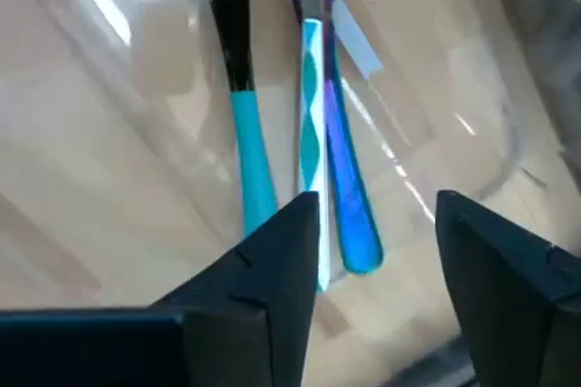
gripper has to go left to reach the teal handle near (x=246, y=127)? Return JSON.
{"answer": true}
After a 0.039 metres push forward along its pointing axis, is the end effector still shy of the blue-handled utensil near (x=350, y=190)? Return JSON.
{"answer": true}
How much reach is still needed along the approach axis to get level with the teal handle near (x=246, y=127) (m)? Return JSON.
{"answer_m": 0.075}
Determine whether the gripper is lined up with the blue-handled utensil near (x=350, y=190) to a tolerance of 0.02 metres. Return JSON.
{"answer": false}
